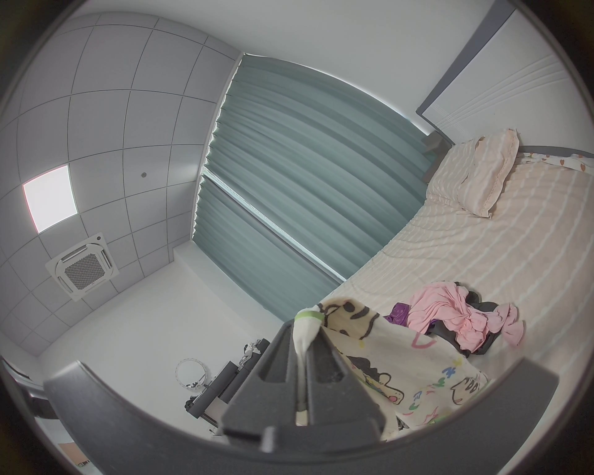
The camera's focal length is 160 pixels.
Q1. Can you tell me which is farther away, the surface at column 196, row 191 or the surface at column 301, row 249? Reply in plain English.
A1. The surface at column 196, row 191 lies farther out.

Q2. How far is the surface at column 319, row 169 from me, looking through this camera (m)? Reply in plain English.
A2. Its depth is about 1.53 m.

Q3. How far into the scene is the surface at column 219, row 318, counting from the camera (m)? Reply in plain English.
A3. I'd say 2.47 m.

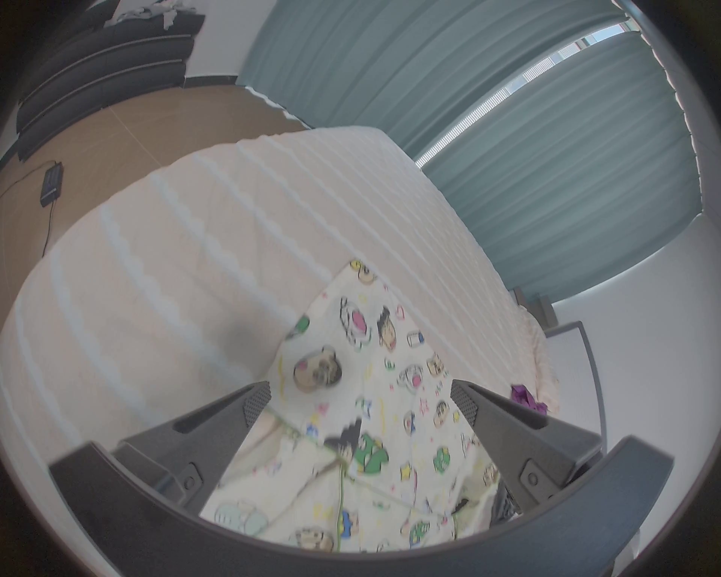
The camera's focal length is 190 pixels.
Q4. Can you tell me which is farther away, the surface at column 455, row 240 or the surface at column 519, row 293? Reply in plain English.
A4. The surface at column 519, row 293 lies farther out.

Q5. How far is the surface at column 335, row 129 from me, looking through this camera (m)? Reply in plain English.
A5. Its depth is about 0.49 m.

Q6. How far into the scene is the surface at column 324, row 399, counting from the camera (m)? Reply in plain English.
A6. I'd say 0.18 m.

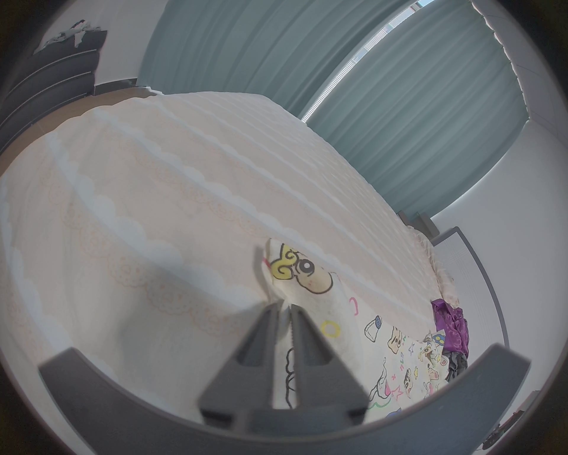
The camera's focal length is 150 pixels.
Q7. Can you tell me which is farther away, the surface at column 390, row 162 or the surface at column 186, row 239? Reply in plain English.
A7. The surface at column 390, row 162 lies farther out.

Q8. How far is the surface at column 324, row 144 from me, looking through this camera (m)? Reply in plain English.
A8. Its depth is about 0.67 m.

Q9. How far into the scene is the surface at column 206, row 230, counting from the camera (m)? Reply in plain English.
A9. I'd say 0.10 m.

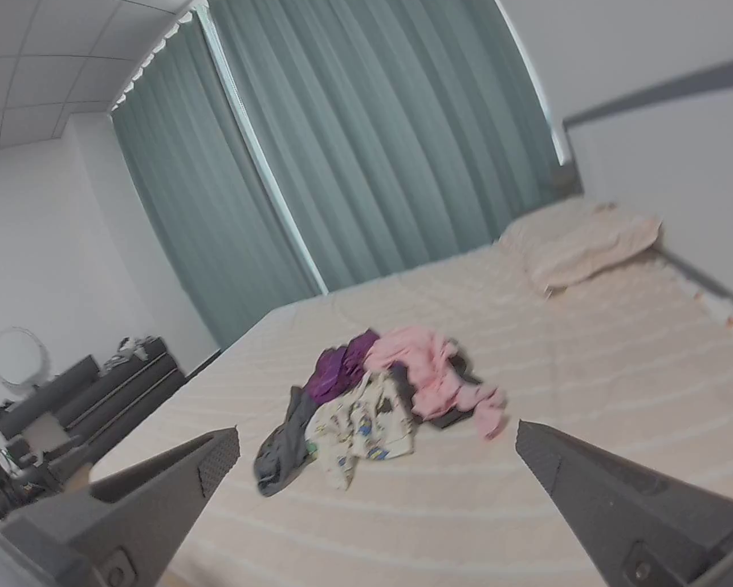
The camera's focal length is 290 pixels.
Q10. Can you tell me which is farther away, the surface at column 227, row 167 or the surface at column 231, row 484? Reply in plain English.
A10. The surface at column 227, row 167 lies farther out.

Q11. How far is the surface at column 275, row 368 from me, looking through this camera (m)? Reply in plain English.
A11. Its depth is about 1.07 m.

Q12. How far into the scene is the surface at column 292, row 521, counting from the camera (m)? Reply in plain English.
A12. I'd say 0.43 m.

